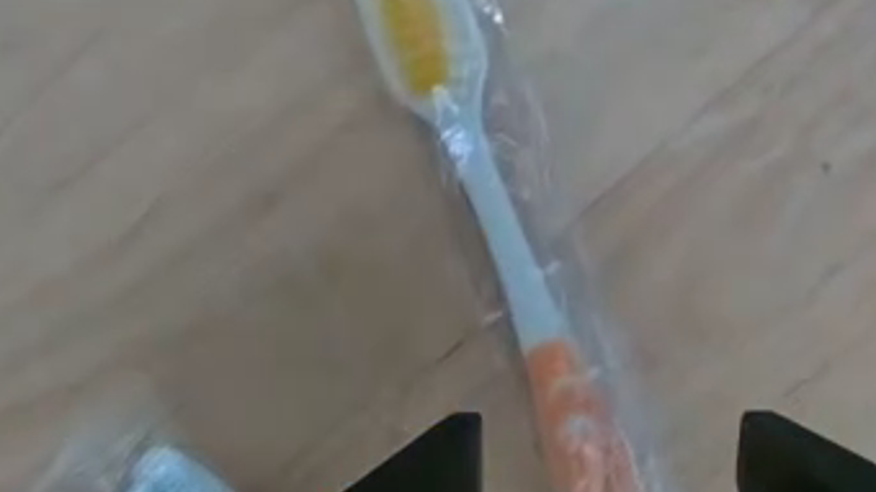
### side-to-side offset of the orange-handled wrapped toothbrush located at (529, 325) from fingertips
Maybe 1 cm to the left.

